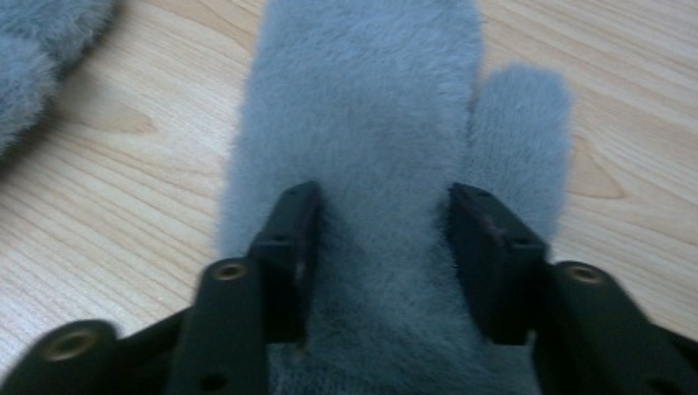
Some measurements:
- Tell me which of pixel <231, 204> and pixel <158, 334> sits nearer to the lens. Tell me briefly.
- Should be pixel <158, 334>.
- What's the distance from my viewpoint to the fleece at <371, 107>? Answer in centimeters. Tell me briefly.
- Roughly 11.4 centimeters.
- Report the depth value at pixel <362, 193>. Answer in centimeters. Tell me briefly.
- 10.1 centimeters.
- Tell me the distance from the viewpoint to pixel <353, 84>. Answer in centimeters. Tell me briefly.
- 11.8 centimeters, roughly.
